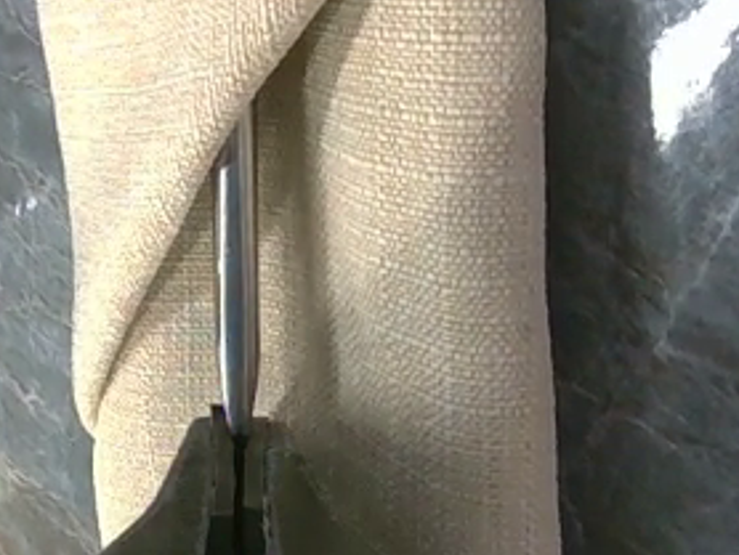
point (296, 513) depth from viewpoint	105 mm
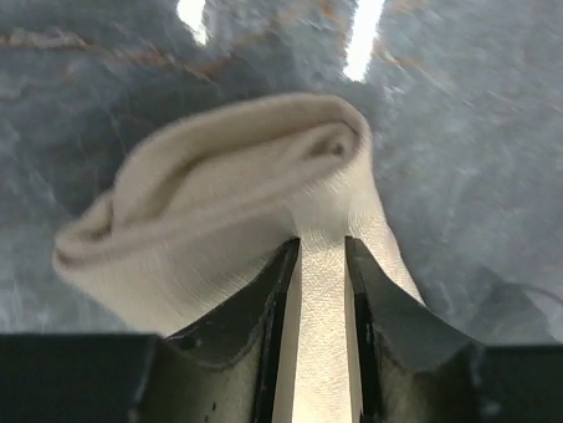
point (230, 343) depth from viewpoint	75 mm
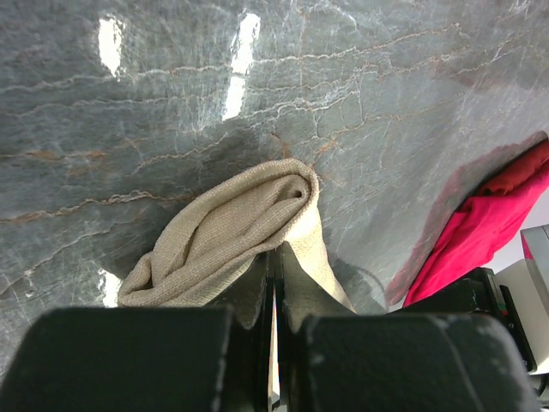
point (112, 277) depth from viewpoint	126 mm
